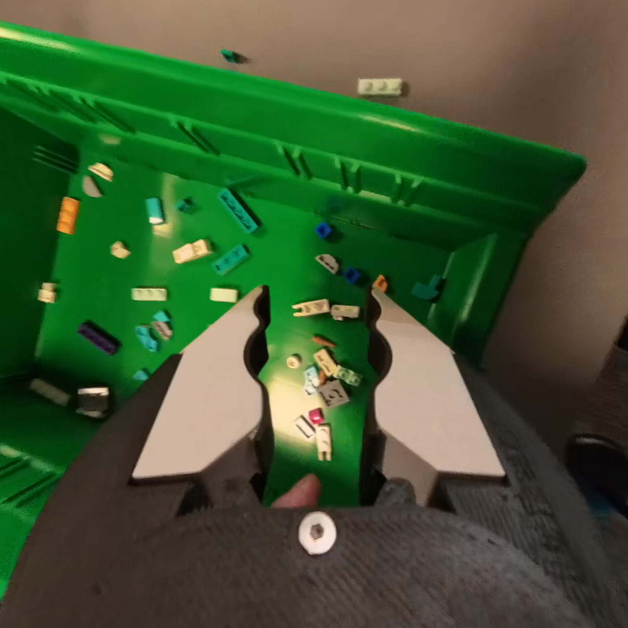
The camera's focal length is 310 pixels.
the spot at pixel <83, 87> or the spot at pixel <58, 327> nearer camera = spot at pixel <83, 87>
the spot at pixel <81, 406> or the spot at pixel <408, 62> nearer camera = spot at pixel <408, 62>
point-to-point distance the spot at pixel <51, 373>–the spot at pixel <408, 62> (cm) = 32.0
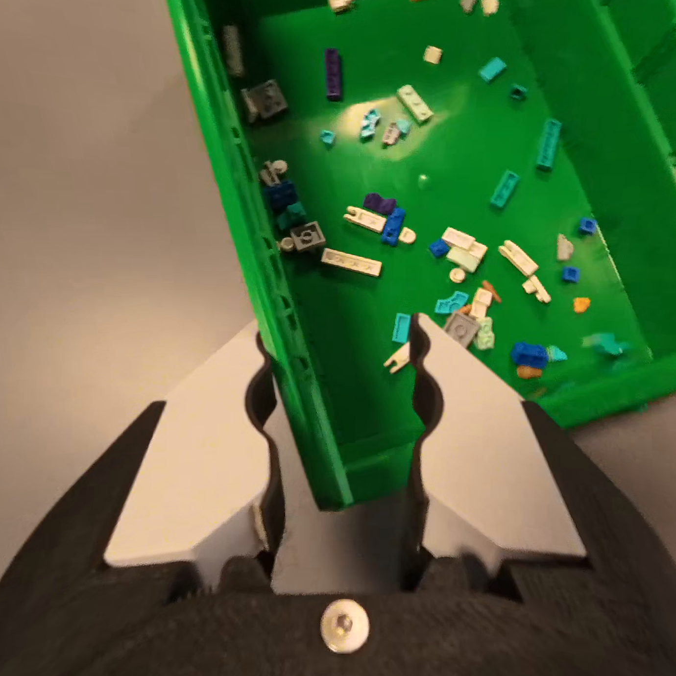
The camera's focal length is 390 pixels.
the spot at pixel <175, 83> or the spot at pixel <376, 376> nearer camera = spot at pixel <376, 376>
point-to-point distance the spot at pixel <175, 83>–the spot at pixel <412, 87> (cm) = 14.1
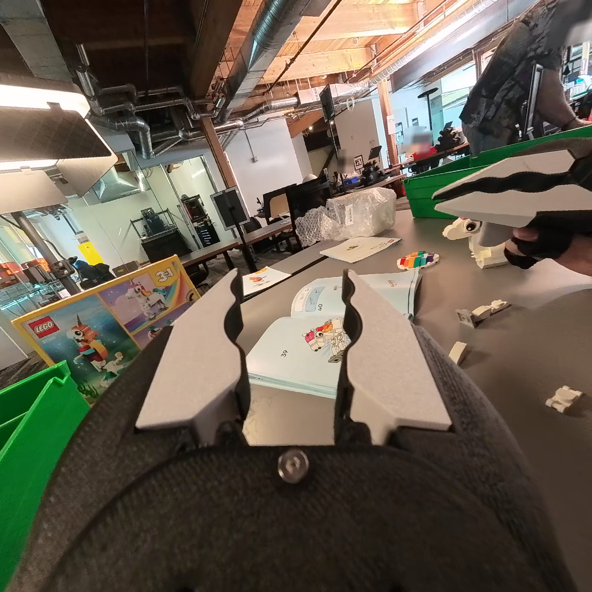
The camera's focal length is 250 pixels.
the spot at pixel <101, 148> or the spot at pixel <495, 57> nearer camera = spot at pixel <101, 148>
point-to-point distance the spot at pixel <221, 343>–the spot at pixel <159, 242> (cm) = 338.6
